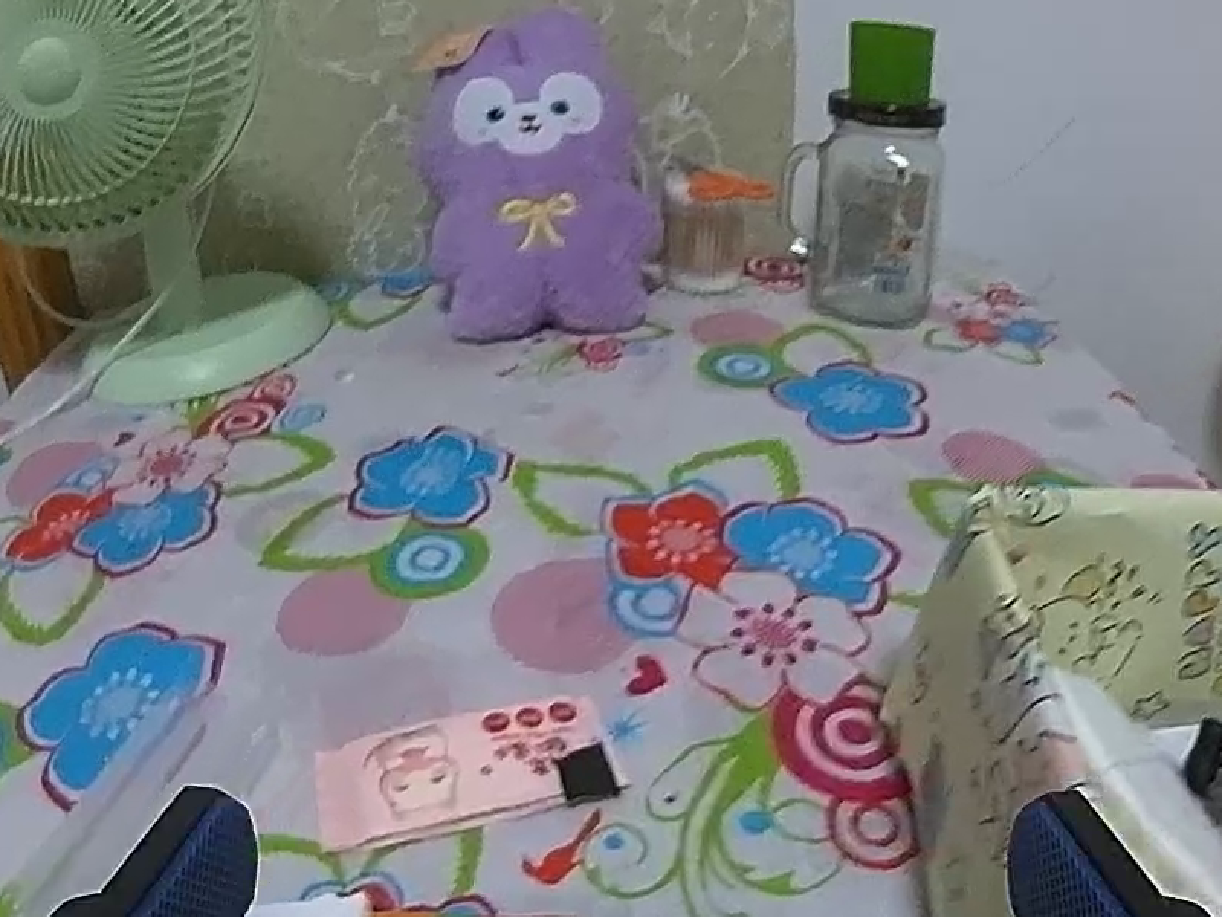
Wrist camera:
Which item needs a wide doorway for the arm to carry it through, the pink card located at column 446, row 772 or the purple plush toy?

The purple plush toy

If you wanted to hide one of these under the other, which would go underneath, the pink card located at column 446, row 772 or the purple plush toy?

The pink card

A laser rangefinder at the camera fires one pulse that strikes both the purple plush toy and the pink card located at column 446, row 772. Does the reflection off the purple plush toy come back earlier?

No

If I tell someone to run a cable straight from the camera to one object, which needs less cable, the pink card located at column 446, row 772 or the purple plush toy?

The pink card

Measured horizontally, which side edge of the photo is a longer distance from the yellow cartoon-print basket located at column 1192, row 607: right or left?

Left

